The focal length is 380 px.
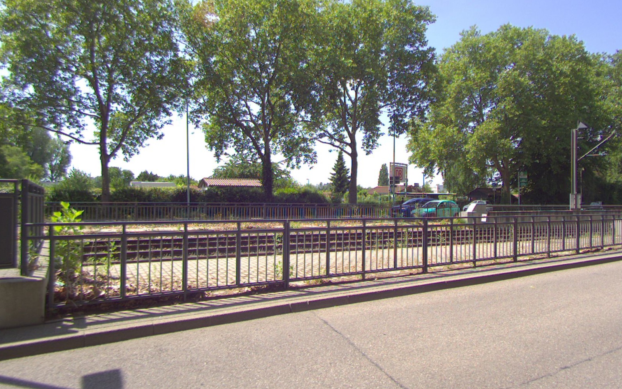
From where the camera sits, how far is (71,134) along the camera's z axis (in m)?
25.1

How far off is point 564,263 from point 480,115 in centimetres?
4637

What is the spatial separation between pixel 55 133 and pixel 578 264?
1206 inches

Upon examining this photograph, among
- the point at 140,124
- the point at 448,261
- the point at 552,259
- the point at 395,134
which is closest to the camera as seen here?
the point at 448,261

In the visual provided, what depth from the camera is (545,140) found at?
51185mm

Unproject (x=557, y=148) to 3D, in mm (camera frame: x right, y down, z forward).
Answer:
(30587, -5426, 48742)

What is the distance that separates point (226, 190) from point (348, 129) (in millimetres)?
13661

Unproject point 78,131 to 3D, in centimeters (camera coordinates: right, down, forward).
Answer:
(-1673, -436, 2688)

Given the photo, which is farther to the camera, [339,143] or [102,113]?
[339,143]

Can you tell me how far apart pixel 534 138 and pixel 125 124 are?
5095cm

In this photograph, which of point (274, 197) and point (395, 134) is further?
point (395, 134)

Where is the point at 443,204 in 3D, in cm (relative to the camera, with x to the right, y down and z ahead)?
(829, 57, 2435)

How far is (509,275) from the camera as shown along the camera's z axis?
732cm

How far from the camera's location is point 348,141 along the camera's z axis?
120ft

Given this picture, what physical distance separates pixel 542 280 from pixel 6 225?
7989 millimetres

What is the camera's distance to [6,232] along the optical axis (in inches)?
147

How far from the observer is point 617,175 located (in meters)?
67.5

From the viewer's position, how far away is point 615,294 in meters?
6.20

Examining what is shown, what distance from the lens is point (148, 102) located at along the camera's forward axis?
2734 centimetres

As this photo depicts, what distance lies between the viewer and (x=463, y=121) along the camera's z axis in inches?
1933

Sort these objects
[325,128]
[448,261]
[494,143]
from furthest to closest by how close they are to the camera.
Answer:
[494,143]
[325,128]
[448,261]

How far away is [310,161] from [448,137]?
16920mm
